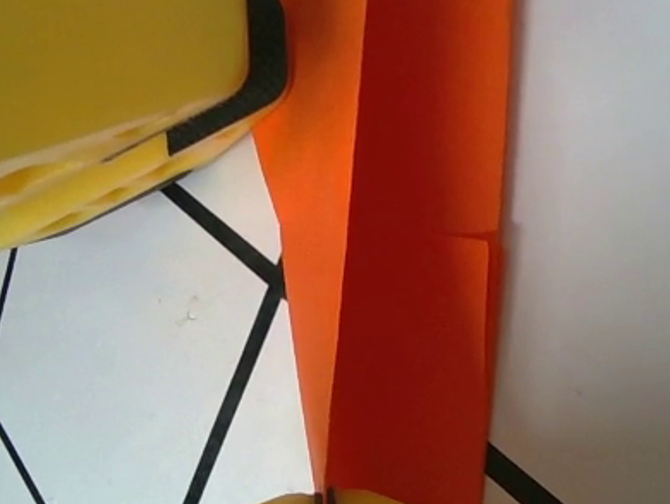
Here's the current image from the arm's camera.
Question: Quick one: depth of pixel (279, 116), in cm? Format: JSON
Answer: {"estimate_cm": 11.3}

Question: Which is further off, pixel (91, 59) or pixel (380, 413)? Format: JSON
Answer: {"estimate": "pixel (380, 413)"}

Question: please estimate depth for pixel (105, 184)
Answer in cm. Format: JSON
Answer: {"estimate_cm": 10.0}

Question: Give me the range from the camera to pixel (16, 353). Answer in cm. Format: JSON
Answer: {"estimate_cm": 19.2}

